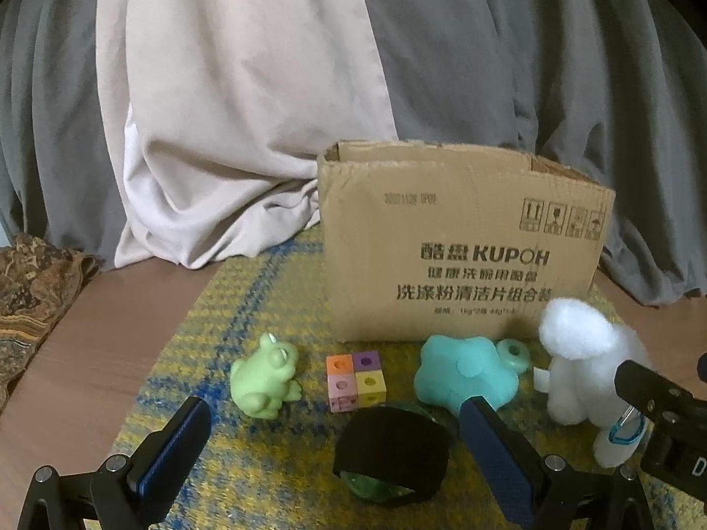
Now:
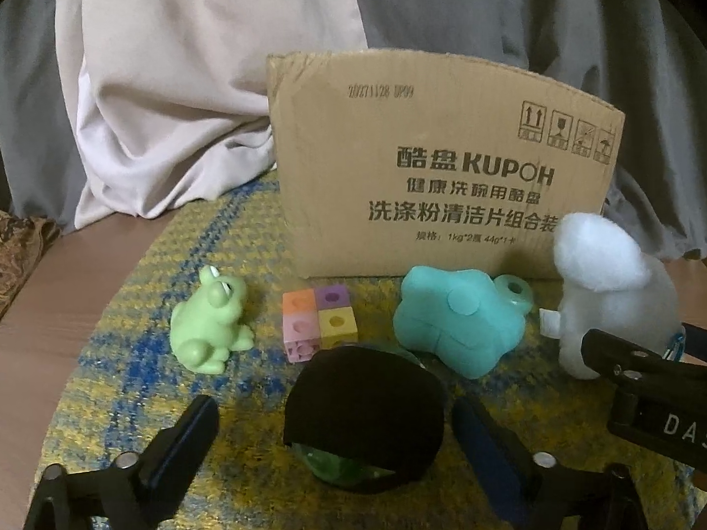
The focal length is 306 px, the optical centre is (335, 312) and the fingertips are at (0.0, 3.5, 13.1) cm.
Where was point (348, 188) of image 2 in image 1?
[381, 274]
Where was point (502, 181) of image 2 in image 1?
[505, 265]
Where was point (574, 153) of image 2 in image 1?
[567, 236]
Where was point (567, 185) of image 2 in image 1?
[561, 263]
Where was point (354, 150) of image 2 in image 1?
[388, 246]
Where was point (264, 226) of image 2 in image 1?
[304, 291]
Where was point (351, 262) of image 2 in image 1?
[380, 331]
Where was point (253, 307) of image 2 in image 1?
[300, 365]
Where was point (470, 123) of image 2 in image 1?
[480, 221]
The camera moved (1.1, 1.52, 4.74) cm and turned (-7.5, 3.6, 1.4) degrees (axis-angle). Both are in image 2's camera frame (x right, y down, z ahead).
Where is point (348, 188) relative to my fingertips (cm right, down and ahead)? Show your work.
Same point in image 1: (381, 274)
Lens distortion: too large to triangulate
Estimated depth: about 16.2 cm
Right of the camera: about 0.7 cm
Down from the camera: about -7.0 cm
Offset = (right, down, depth) - fingertips = (0.7, -7.0, 16.2) - (0.0, 3.5, 13.1) = (0.7, -10.5, 3.1) cm
Between the fingers? no
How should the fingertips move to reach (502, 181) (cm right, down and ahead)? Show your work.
Same point in image 1: (505, 265)
Lens distortion: too large to triangulate
Estimated depth: about 14.9 cm
Right of the camera: about 9.9 cm
Down from the camera: about -7.7 cm
Offset = (right, down, depth) - fingertips = (9.9, -7.7, 14.9) - (0.0, 3.5, 13.1) = (9.9, -11.2, 1.8) cm
Between the fingers? no
